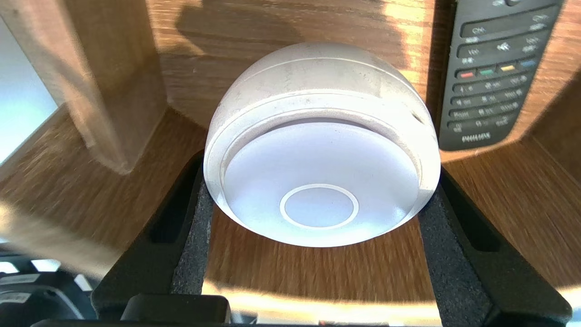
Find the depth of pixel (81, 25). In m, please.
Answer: It's 0.106 m away.
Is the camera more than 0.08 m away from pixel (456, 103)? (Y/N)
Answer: Y.
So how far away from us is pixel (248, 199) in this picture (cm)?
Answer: The depth is 10.2 cm.
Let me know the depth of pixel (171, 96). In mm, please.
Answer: Approximately 190 mm.
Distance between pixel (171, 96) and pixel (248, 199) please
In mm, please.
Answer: approx 122 mm
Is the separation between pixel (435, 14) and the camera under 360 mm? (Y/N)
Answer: Y.
